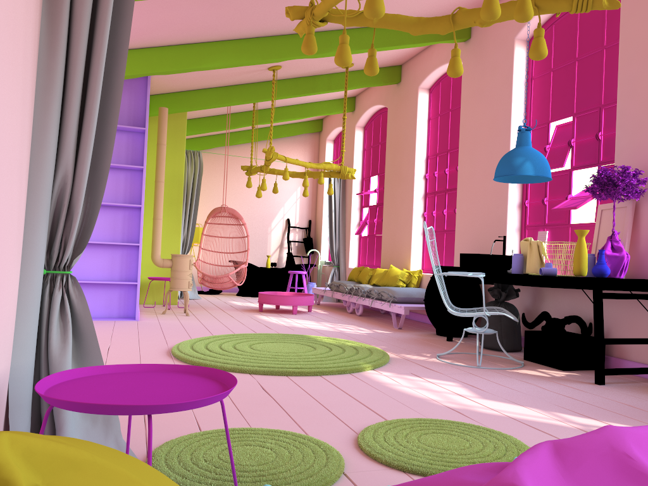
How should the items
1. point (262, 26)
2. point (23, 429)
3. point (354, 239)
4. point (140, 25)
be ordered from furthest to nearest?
point (354, 239), point (262, 26), point (140, 25), point (23, 429)

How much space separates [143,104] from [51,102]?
501 centimetres

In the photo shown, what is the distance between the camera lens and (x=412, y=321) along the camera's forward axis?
8.29 m

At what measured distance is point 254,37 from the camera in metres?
6.45

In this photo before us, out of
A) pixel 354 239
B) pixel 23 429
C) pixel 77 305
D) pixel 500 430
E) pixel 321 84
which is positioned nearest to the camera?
pixel 23 429

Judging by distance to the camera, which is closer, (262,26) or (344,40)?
(344,40)

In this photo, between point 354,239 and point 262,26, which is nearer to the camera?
point 262,26

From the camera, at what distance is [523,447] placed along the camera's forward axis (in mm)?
2605

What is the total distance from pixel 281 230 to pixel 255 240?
66cm

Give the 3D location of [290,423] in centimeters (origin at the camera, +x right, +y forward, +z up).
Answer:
(-17, 293, -91)

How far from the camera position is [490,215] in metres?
6.80

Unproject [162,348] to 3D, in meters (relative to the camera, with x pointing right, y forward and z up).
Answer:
(-1.42, 4.95, -0.88)

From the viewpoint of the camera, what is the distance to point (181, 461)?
2244mm

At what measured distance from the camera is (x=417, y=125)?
871 centimetres

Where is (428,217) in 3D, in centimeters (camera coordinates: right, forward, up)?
(161, 864, 49)

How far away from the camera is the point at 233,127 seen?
10423 mm

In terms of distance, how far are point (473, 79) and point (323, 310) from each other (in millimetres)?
4284

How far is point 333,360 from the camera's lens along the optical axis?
14.7 feet

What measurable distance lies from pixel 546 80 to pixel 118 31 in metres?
5.18

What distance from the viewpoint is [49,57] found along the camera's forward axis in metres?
2.33

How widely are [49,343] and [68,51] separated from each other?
1.23 metres

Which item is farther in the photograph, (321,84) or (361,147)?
(361,147)

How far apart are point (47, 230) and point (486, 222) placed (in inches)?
217
